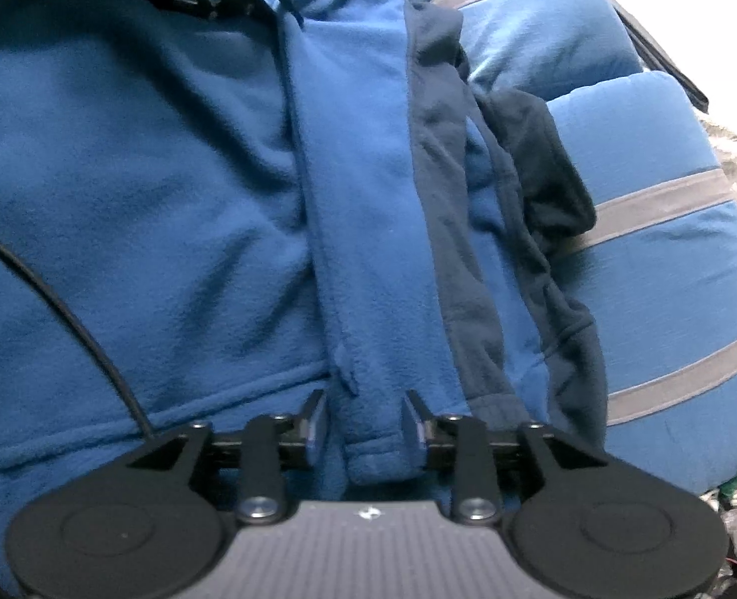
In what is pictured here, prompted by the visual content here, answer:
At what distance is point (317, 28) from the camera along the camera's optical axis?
228mm

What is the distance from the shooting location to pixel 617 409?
360 mm

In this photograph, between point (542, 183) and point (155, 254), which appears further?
point (542, 183)

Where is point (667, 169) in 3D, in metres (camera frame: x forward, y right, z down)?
(0.317, 0.360, -0.159)

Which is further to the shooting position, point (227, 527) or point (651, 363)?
point (651, 363)

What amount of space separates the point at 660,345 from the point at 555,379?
0.531ft

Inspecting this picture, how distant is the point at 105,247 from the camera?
126mm

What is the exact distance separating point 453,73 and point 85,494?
424 millimetres

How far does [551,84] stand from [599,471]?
502mm

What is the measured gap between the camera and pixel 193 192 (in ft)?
0.541

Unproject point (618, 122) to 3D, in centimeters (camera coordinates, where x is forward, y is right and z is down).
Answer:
(34.4, 31.1, -22.4)

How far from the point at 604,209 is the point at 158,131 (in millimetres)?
435

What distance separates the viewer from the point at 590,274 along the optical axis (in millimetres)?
375

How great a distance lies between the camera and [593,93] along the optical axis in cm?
36.0

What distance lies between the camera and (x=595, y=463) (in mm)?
65

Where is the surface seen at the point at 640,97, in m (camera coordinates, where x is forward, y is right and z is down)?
(0.327, 0.352, -0.265)

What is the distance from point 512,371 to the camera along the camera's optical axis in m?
0.302

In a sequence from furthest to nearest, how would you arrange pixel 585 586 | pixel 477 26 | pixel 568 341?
1. pixel 477 26
2. pixel 568 341
3. pixel 585 586

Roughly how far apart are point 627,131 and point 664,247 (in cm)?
15.0

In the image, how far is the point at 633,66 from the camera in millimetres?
348

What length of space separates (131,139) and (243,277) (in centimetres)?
9.5

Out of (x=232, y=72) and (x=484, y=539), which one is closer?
(x=484, y=539)

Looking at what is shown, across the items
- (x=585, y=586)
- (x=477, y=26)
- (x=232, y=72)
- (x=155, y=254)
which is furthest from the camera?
(x=477, y=26)
